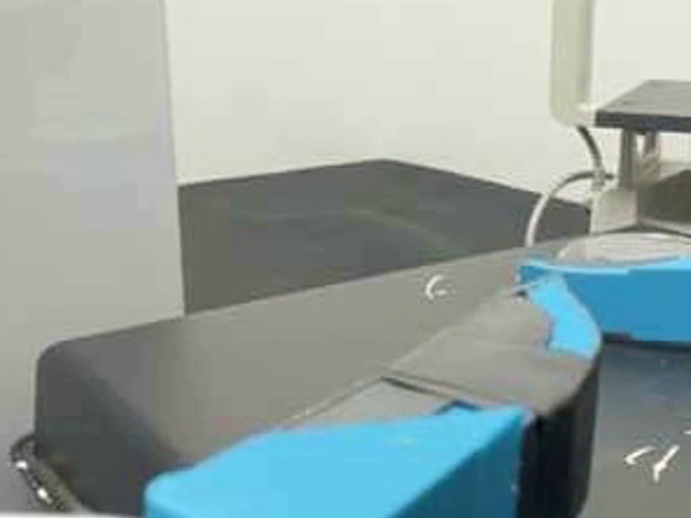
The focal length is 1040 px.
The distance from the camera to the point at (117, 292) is 41.1 cm.
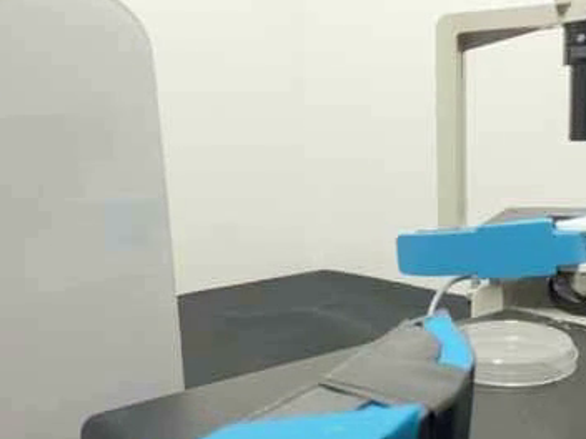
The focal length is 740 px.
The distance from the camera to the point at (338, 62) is 111.4 cm.
